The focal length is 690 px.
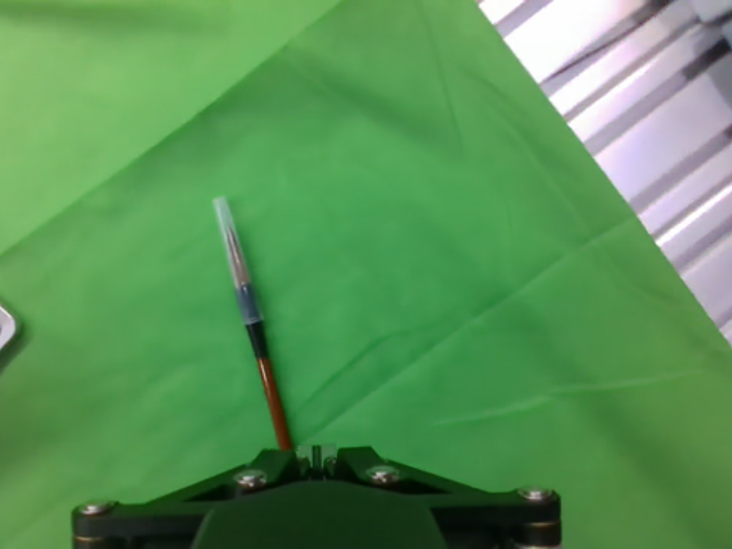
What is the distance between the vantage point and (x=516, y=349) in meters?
0.381

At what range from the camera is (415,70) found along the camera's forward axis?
1.220 ft

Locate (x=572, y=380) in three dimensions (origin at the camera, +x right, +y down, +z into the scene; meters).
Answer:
(0.112, 0.058, 0.383)

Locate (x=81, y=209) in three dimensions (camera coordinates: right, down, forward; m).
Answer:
(-0.154, -0.035, 0.366)

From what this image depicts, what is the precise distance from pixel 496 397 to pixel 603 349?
2.48 inches

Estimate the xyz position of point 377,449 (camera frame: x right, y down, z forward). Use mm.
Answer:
(6, 96, 379)

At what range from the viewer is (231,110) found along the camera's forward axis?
36.8 cm

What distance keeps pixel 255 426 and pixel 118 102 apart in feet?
0.625

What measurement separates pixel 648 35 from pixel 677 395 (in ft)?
0.641

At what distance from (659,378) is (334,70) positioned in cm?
24.2

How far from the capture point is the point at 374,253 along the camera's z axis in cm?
37.5

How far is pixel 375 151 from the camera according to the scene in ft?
1.225

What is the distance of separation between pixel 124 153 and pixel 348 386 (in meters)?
0.176

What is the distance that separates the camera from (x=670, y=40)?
38.3 centimetres

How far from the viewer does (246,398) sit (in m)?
0.375

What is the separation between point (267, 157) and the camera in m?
0.370

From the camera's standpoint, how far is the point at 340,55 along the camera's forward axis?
370 mm

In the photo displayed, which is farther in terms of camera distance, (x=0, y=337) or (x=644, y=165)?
(x=644, y=165)

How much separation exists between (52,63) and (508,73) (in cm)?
24.4
